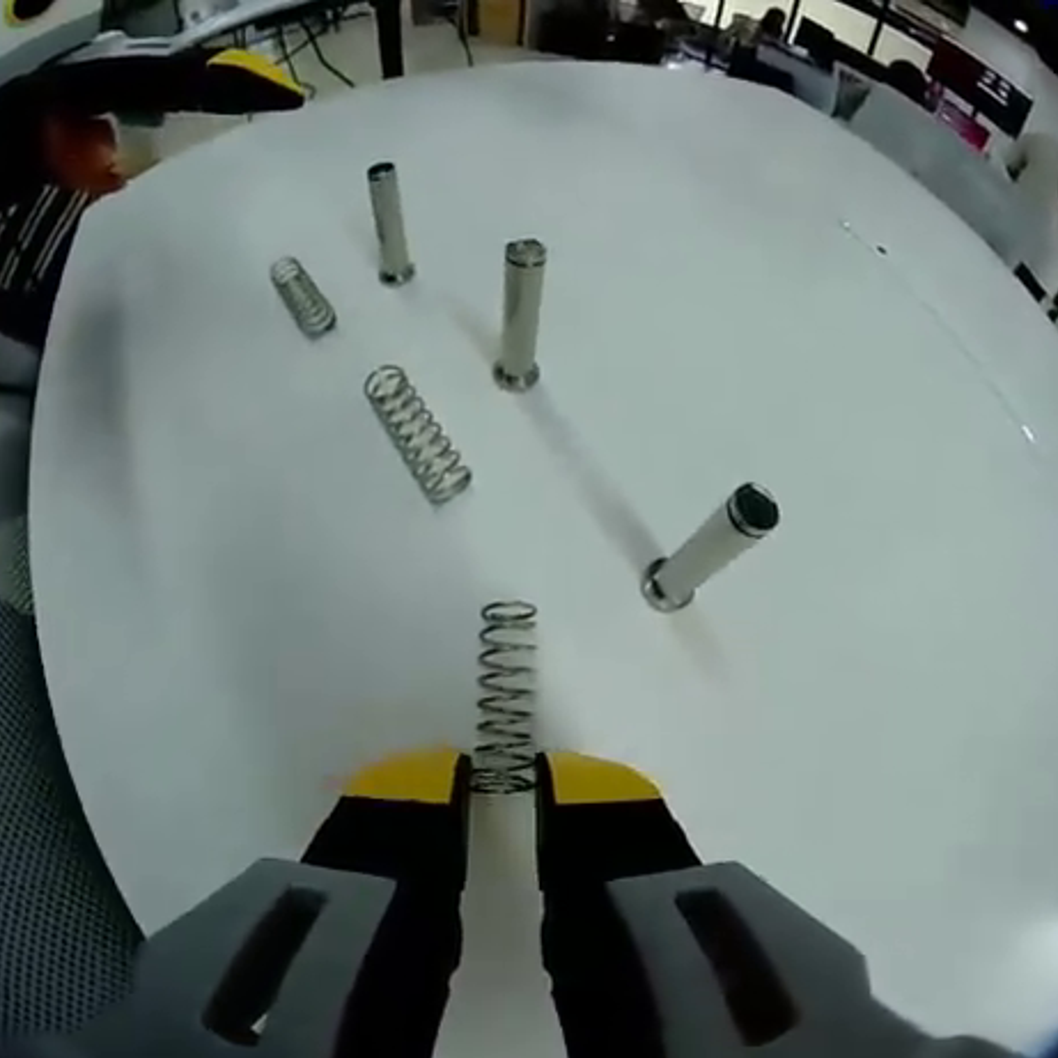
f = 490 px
breadth of the spring (centimeters) = 1.6
camera-to-spring distance (centimeters) = 13.2
the white table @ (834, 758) distance from lens (centimeters) = 11.8
